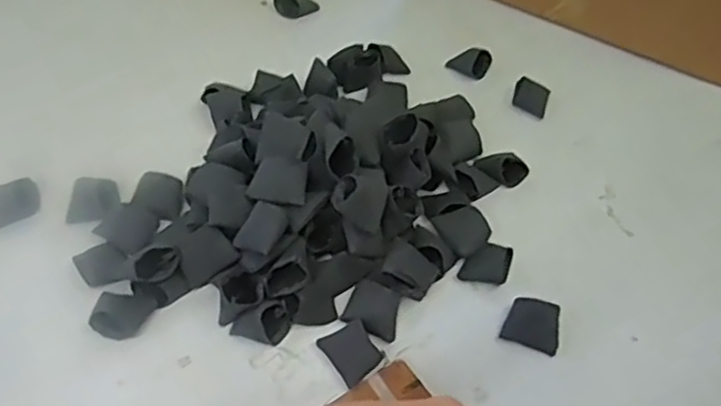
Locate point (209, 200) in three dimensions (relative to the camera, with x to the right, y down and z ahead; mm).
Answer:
(-114, -2, 505)

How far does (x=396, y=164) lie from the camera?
0.536 m

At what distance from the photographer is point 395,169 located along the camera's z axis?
21.25 inches

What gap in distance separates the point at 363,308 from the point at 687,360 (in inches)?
9.78

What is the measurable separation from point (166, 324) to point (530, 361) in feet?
0.882

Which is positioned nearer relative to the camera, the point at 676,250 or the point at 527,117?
the point at 676,250

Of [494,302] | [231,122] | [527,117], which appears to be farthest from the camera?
[527,117]

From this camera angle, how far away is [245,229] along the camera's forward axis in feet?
1.611

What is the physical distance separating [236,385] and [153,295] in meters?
0.093

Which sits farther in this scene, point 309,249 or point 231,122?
point 231,122

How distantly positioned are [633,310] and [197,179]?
35.8 cm

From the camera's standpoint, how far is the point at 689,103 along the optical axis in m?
0.669

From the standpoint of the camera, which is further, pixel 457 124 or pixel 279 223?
pixel 457 124

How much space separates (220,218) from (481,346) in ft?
0.709

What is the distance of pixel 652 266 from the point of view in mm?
564

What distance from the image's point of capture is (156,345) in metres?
0.480

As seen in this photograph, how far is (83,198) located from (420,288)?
281mm

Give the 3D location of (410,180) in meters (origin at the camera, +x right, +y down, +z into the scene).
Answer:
(0.039, -0.017, 0.523)

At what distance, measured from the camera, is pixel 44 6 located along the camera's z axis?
2.710 ft

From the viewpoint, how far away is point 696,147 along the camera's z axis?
0.645 m

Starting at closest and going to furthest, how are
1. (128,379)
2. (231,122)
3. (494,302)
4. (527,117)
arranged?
1. (128,379)
2. (494,302)
3. (231,122)
4. (527,117)

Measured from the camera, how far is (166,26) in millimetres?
797

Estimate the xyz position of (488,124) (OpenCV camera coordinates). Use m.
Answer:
(0.124, -0.076, 0.651)
